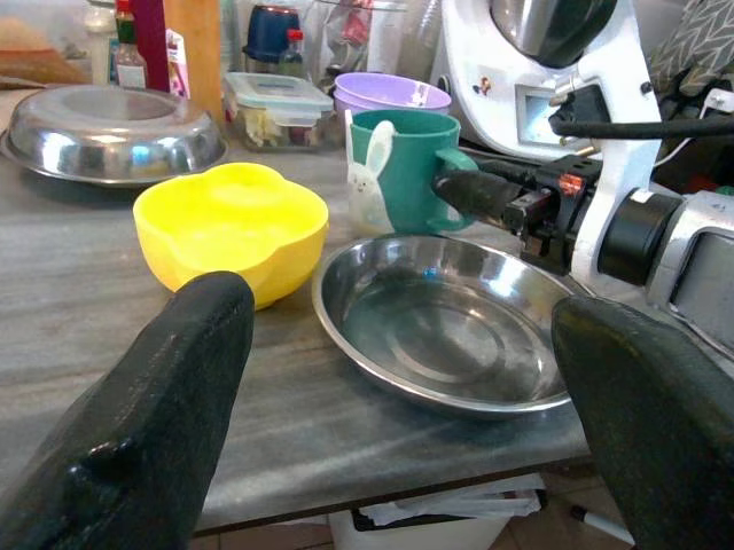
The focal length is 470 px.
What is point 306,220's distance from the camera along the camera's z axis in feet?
0.98

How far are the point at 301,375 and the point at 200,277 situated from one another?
15.6cm

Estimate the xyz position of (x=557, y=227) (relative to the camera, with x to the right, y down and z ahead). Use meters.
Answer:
(0.097, -0.024, 0.245)

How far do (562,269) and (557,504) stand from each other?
3.067 ft

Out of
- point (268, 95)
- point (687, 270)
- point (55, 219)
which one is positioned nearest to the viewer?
point (687, 270)

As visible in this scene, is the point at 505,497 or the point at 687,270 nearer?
the point at 687,270

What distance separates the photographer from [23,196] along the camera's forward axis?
0.37 m

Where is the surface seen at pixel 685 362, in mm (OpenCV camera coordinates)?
(46, 13, 69)

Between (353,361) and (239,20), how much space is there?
2.112ft

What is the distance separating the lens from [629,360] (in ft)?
0.25

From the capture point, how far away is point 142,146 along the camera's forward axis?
372 millimetres

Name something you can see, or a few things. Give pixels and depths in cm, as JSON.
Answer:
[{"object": "plate", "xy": [430, 327], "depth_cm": 29.0}]

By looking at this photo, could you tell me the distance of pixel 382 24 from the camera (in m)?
0.70

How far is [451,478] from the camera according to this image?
0.706ft

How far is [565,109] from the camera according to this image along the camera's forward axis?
213 mm

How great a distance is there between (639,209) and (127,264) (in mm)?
299

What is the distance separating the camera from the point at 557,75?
0.64 meters

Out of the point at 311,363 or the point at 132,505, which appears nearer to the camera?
the point at 132,505
